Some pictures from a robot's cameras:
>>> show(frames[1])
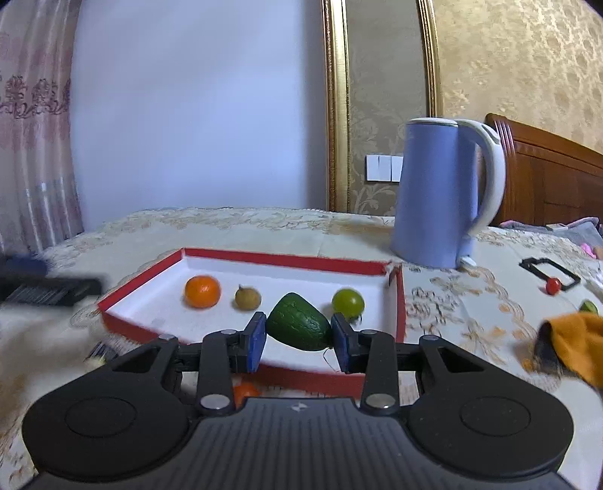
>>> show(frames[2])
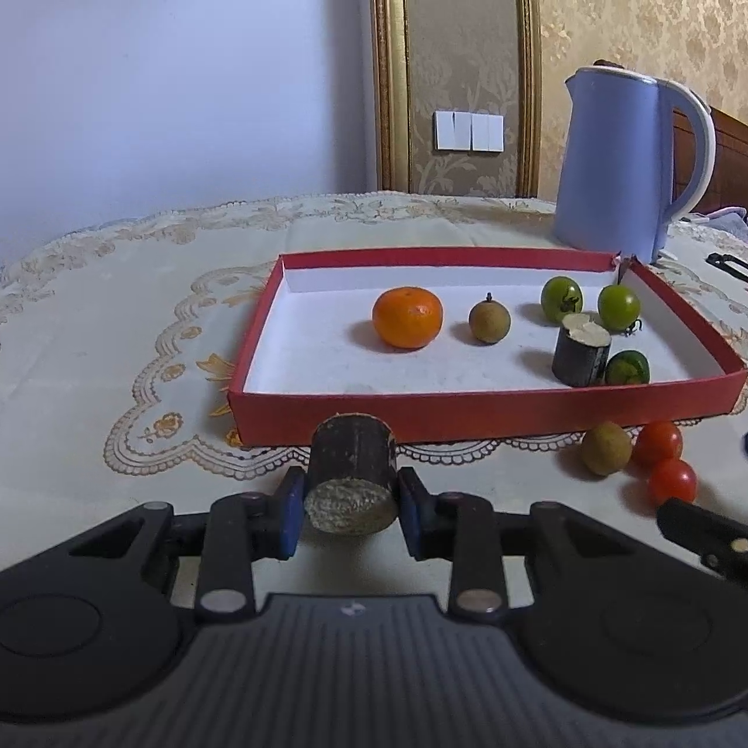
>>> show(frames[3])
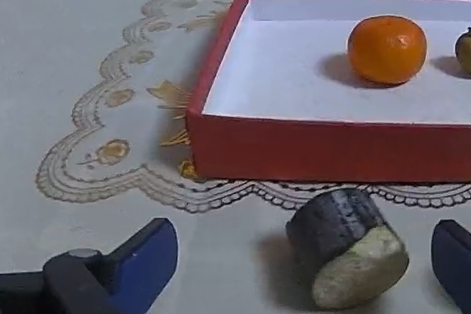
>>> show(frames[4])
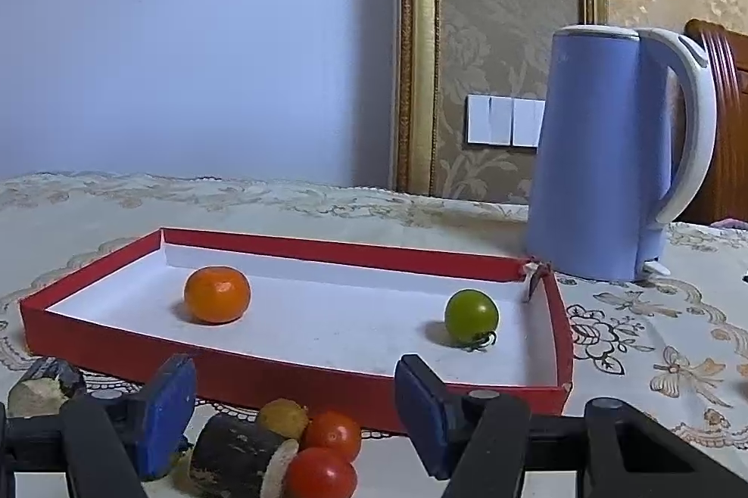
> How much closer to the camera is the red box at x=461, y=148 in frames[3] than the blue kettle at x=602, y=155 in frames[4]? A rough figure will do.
23 cm.
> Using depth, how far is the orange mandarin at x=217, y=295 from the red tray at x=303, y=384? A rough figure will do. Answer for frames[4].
12 cm.
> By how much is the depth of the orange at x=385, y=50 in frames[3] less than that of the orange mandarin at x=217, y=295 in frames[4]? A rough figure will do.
9 cm.
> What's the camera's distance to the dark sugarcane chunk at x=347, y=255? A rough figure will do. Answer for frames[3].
16 cm.
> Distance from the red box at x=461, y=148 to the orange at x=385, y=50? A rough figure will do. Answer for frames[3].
9 cm.
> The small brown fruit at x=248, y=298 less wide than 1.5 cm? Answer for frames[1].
Nope.
